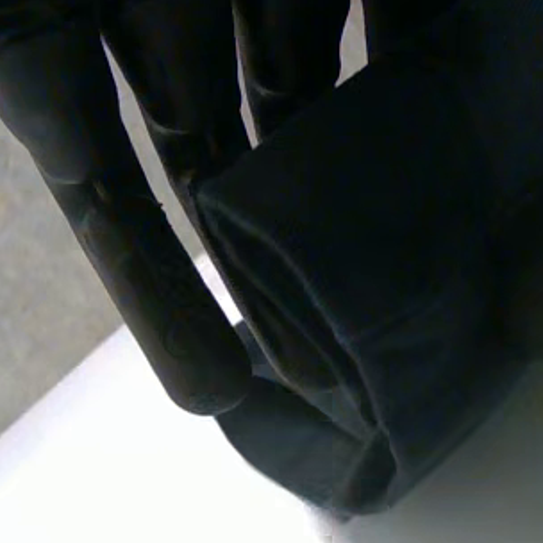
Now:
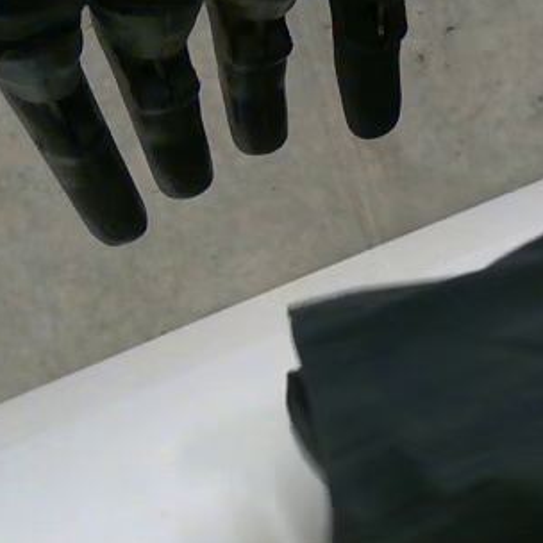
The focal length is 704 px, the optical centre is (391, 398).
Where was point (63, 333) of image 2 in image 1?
[96, 292]
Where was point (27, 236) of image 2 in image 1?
[27, 207]
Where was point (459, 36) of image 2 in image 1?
out of view
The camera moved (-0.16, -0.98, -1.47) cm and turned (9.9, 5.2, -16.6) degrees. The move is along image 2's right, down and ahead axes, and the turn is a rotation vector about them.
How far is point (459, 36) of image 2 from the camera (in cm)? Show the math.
Match in image 1: out of view, so can't triangulate
Depth by eye ≈ 67.2 cm
